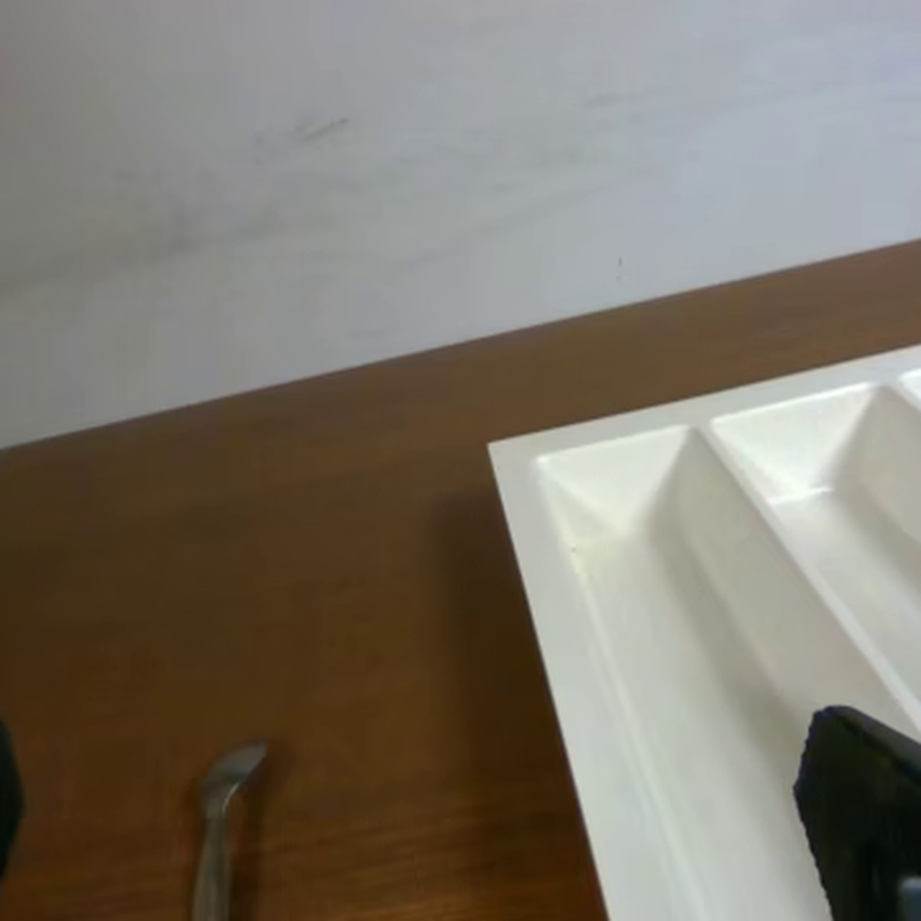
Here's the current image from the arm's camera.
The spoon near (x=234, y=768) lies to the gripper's left.
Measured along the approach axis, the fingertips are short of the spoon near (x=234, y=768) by 0.16m.
